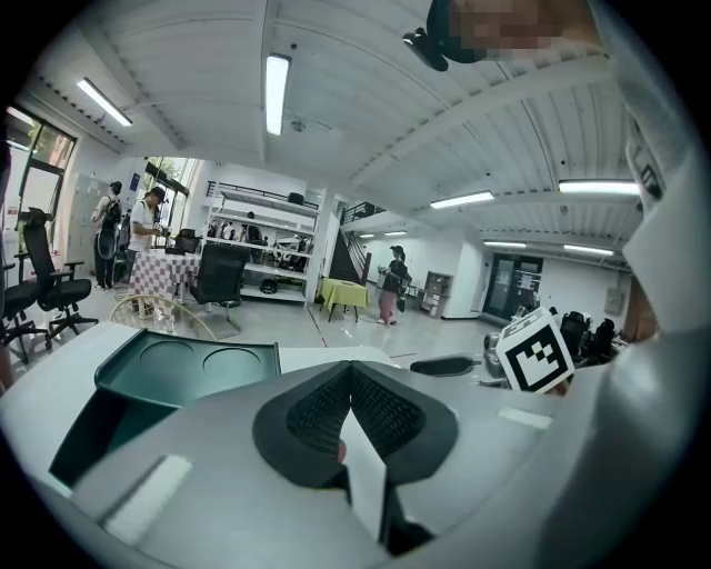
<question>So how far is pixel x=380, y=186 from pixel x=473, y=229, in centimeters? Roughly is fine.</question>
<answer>roughly 331 centimeters</answer>
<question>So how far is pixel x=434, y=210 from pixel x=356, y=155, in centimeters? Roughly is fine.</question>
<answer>roughly 257 centimeters</answer>
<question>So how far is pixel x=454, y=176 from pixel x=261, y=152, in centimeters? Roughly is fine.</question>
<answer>roughly 347 centimeters</answer>
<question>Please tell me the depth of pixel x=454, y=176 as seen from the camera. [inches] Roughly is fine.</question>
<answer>Around 93 inches.</answer>
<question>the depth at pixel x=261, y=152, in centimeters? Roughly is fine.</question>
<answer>Depth: 237 centimeters.</answer>
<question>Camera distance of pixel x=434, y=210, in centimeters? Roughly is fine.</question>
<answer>Close to 395 centimeters.</answer>
